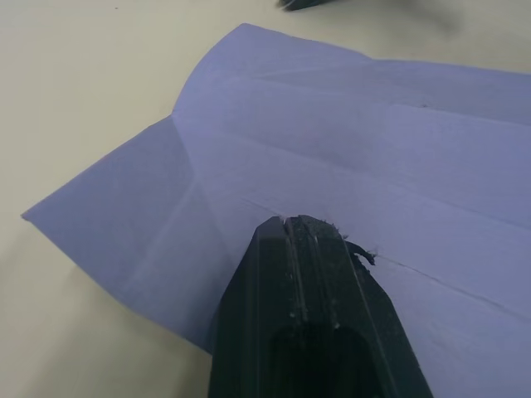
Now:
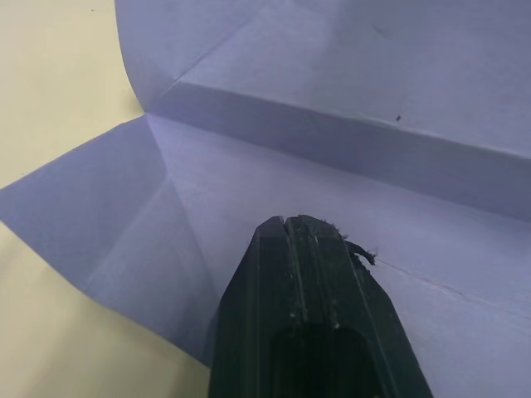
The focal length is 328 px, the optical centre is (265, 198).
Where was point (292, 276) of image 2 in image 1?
on the gripper
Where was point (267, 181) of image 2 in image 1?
[289, 185]
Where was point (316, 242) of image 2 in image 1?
on the gripper
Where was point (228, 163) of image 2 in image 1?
[249, 167]
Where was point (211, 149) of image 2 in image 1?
[231, 153]
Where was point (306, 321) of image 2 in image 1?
on the gripper
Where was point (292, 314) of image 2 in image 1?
on the gripper
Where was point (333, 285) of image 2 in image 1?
on the gripper
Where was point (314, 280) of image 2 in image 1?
on the gripper
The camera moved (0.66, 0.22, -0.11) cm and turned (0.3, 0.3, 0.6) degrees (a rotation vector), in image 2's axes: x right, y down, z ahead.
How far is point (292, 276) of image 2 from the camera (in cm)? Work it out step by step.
Match in image 1: it moves with the camera, so can't triangulate
Estimated depth ≈ 6.2 cm
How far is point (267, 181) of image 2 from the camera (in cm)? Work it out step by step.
Match in image 1: (289, 185)
Lens distortion: small
Without the rotation = (289, 185) rotated by (-0.3, -0.3, -0.6) degrees = (287, 186)
Disparity in x = 287 − 267 = 20 px
Pixels from centre = 287 − 265 = 22 px
Depth = (focal length × move right − pixels from centre × move ahead) ÷ disparity = (328 × 0.66 − 22 × (-0.11)) ÷ 20 = (216.48 − (-2.42)) ÷ 20 = 218.9 ÷ 20 = 10.9 cm
